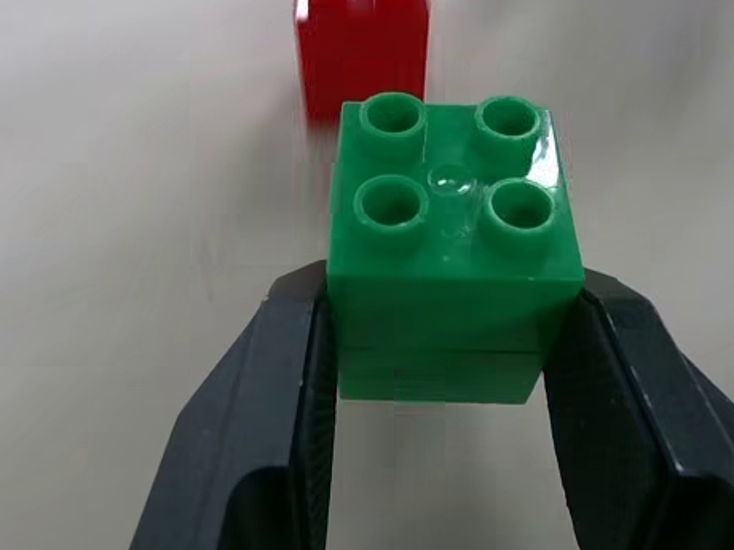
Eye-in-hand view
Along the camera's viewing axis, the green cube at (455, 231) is 8.4 centimetres out.
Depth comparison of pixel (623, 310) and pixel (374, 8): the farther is pixel (374, 8).
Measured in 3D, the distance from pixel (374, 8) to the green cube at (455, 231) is 9.1 centimetres.
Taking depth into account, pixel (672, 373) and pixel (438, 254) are 3.1 centimetres apart.
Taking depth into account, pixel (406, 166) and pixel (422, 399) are 3.6 centimetres apart.
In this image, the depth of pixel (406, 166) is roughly 9.1 centimetres.
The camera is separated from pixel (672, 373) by 6.7 centimetres.
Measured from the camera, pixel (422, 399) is 9.8 centimetres away.
